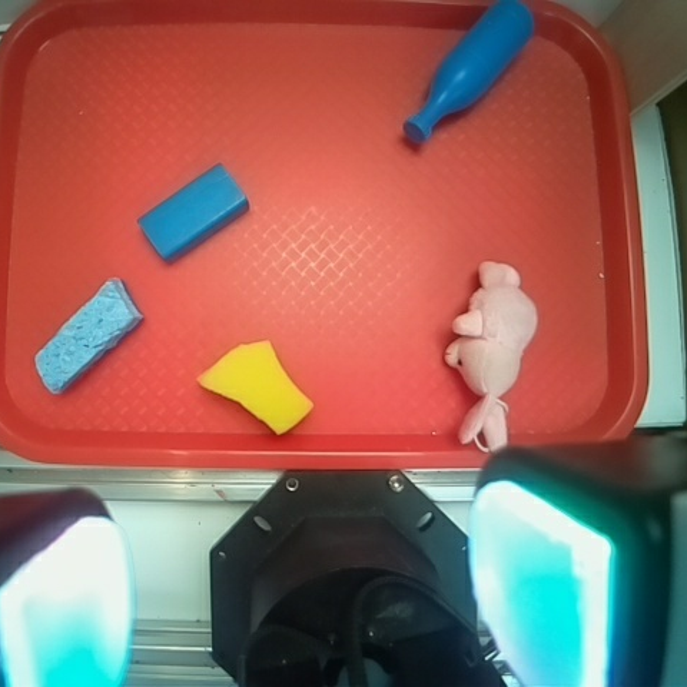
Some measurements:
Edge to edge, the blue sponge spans 1.1 inches.
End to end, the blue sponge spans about 2.8 inches.
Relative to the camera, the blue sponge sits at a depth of 10.6 inches.
